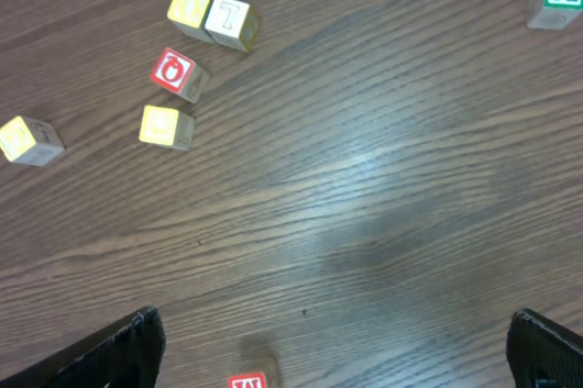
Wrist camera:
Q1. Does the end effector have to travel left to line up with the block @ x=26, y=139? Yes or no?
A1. Yes

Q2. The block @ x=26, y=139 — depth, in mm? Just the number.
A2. 300

